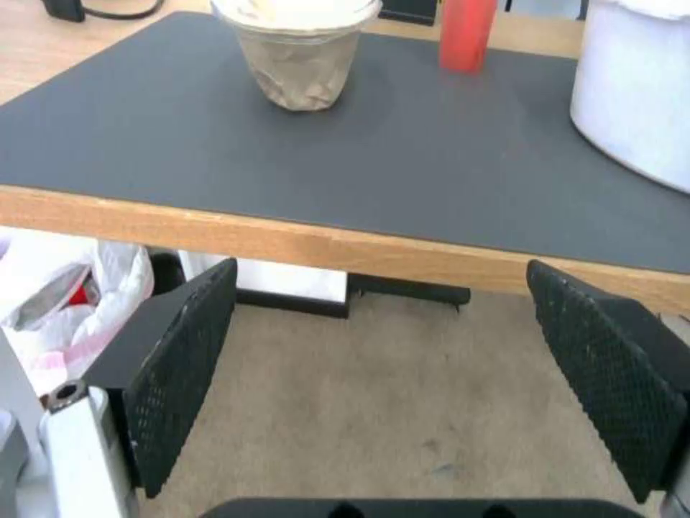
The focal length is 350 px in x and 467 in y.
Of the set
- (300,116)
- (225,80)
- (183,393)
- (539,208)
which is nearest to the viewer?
(183,393)

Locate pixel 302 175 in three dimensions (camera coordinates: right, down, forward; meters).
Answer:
(-0.031, -0.047, 0.265)

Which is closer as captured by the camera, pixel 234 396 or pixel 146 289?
pixel 146 289

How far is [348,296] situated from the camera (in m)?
1.227

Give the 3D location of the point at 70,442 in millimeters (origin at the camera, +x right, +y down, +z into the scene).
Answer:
(-48, 24, 62)

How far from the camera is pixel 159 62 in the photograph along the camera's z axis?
39.9 cm

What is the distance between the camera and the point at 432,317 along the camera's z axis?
4.110 ft

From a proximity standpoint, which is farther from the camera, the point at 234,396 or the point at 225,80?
the point at 234,396

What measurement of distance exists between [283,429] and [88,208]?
0.816m

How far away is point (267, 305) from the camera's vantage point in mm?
1217

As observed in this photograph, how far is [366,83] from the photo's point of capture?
15.67 inches

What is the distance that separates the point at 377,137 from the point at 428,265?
0.121 m

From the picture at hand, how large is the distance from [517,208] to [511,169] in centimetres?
4.6

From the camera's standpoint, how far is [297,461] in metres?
0.913

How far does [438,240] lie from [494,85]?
0.888 ft

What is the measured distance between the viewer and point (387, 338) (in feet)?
3.867

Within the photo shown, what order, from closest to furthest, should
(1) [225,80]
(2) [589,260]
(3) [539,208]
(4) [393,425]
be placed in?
(2) [589,260], (3) [539,208], (1) [225,80], (4) [393,425]

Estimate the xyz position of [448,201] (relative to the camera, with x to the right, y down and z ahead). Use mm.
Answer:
(76, -32, 256)

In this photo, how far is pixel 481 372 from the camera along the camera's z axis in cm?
112.9

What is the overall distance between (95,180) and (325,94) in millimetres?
191

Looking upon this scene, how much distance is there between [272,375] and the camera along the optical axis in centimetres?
105.4

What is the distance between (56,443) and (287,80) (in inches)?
10.93

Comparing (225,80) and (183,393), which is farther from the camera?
(225,80)
